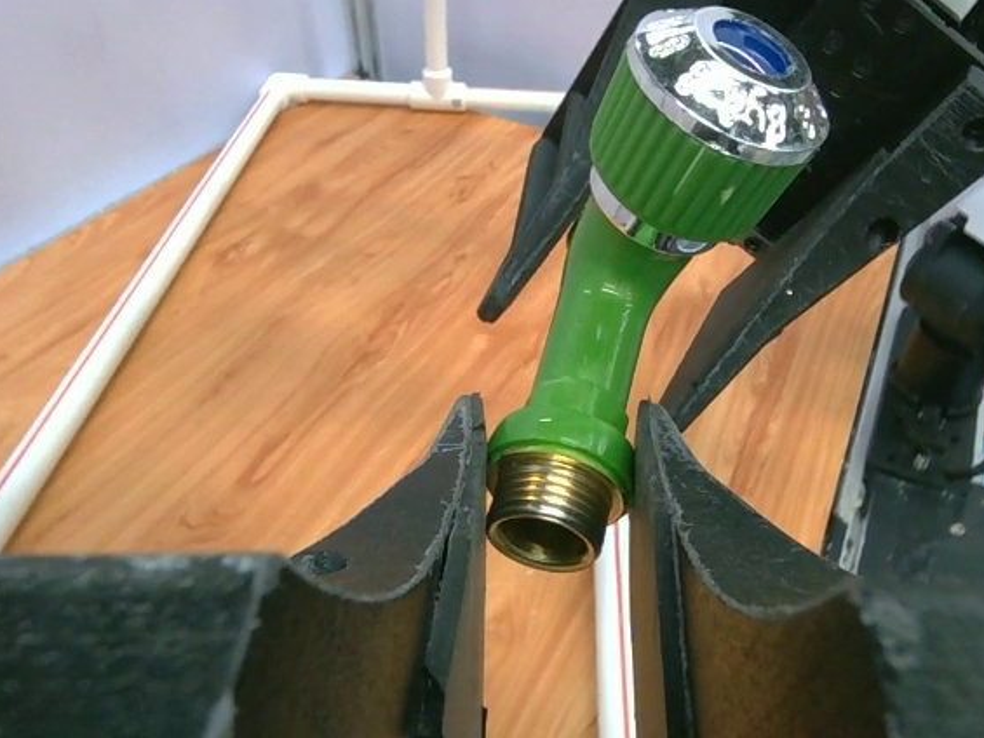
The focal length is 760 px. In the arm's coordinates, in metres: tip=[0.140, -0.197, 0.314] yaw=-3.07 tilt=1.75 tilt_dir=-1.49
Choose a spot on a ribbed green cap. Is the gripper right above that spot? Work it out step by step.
Ribbed green cap: at (697, 190)
Where the gripper would land: (566, 414)
Gap right in the image ≈ 0.020 m
Gap up in the image ≈ 0.010 m
Image right, in the arm's axes = (cos(yaw), sin(yaw)) = (cos(-3.07), sin(-3.07)) = (-0.997, -0.072)
Image up, in the arm's axes = (-sin(yaw), cos(yaw)) = (0.072, -0.997)
Move = gap right × image right + gap up × image up = 0.020 × (-0.997, -0.072) + 0.010 × (0.072, -0.997) = (-0.019, -0.011) m
Goal = tip + move = (0.140, -0.197) + (-0.019, -0.011) = (0.121, -0.208) m
Distance to move = √((-0.019)² + (-0.011)²) = 0.022 m
Lined up (within 0.02 m)? 0.022 ≥ 0.02, so no
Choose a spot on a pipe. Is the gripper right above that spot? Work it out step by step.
Pipe: at (608, 690)
Where the gripper would land: (566, 414)
Gap right in the image ≈ 0.031 m
Gap up in the image ≈ 0.072 m (as if seen from straight overhead; perspective puts the point's pixel below the landing spot)
Image right, in the arm's axes = (cos(yaw), sin(yaw)) = (cos(-3.07), sin(-3.07)) = (-0.997, -0.072)
Image up, in the arm's axes = (-sin(yaw), cos(yaw)) = (0.072, -0.997)
Move = gap right × image right + gap up × image up = 0.031 × (-0.997, -0.072) + 0.072 × (0.072, -0.997) = (-0.026, -0.074) m
Goal = tip + move = (0.140, -0.197) + (-0.026, -0.074) = (0.114, -0.271) m
Distance to move = √((-0.026)² + (-0.074)²) = 0.078 m
Lined up (within 0.02 m)? 0.078 ≥ 0.02, so no
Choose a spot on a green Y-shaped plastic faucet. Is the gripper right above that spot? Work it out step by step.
Green Y-shaped plastic faucet: at (711, 119)
Where the gripper would land: (566, 414)
Gap right in the image ≈ 0.021 m
Gap up in the image ≈ 0.012 m
Image right, in the arm's axes = (cos(yaw), sin(yaw)) = (cos(-3.07), sin(-3.07)) = (-0.997, -0.072)
Image up, in the arm's axes = (-sin(yaw), cos(yaw)) = (0.072, -0.997)
Move = gap right × image right + gap up × image up = 0.021 × (-0.997, -0.072) + 0.012 × (0.072, -0.997) = (-0.020, -0.013) m
Goal = tip + move = (0.140, -0.197) + (-0.020, -0.013) = (0.120, -0.210) m
Distance to move = √((-0.020)² + (-0.013)²) = 0.024 m
Lined up (within 0.02 m)? 0.024 ≥ 0.02, so no
